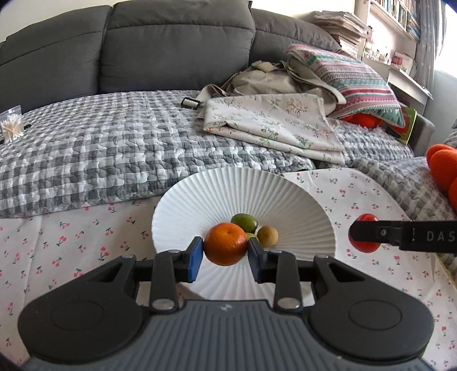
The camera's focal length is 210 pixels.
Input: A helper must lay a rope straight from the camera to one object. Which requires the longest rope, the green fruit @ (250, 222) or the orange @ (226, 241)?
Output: The green fruit.
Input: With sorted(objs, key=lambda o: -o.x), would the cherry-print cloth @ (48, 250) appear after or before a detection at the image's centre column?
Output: After.
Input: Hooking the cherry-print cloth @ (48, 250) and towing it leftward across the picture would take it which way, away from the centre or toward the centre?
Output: Away from the centre.
